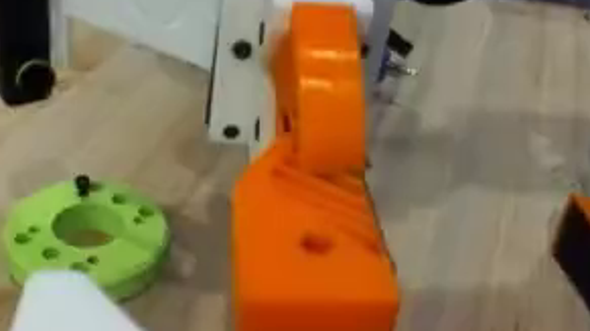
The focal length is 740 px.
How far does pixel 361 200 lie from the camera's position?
0.20 meters

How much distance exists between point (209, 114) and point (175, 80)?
11.00 inches

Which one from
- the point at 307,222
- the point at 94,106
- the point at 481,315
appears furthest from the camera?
the point at 94,106

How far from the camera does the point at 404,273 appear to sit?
16.86 inches

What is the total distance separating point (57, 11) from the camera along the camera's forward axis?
333 mm

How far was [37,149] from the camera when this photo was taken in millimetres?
477

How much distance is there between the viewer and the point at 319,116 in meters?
0.21

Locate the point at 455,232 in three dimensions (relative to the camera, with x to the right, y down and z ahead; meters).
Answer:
(0.097, 0.041, 0.466)

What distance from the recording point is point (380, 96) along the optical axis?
59.6 cm

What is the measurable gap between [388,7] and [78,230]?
0.22 m

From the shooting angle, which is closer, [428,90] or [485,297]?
[485,297]

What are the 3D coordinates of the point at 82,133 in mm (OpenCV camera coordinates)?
(-147, -23, 500)

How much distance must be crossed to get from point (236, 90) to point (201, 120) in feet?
0.78

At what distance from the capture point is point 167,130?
514 mm

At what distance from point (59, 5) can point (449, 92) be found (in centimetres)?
36.9

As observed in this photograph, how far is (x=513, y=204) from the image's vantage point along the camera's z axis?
49.9cm

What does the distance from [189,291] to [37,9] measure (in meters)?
0.16

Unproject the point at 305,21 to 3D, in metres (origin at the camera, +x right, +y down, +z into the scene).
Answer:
(0.003, -0.043, 0.221)

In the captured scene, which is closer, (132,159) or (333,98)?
(333,98)

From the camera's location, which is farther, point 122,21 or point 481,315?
point 481,315

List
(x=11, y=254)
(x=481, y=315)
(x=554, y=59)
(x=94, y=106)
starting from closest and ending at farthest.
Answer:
1. (x=11, y=254)
2. (x=481, y=315)
3. (x=94, y=106)
4. (x=554, y=59)

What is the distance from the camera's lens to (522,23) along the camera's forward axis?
75.6 centimetres

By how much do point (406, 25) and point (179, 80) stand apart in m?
0.25
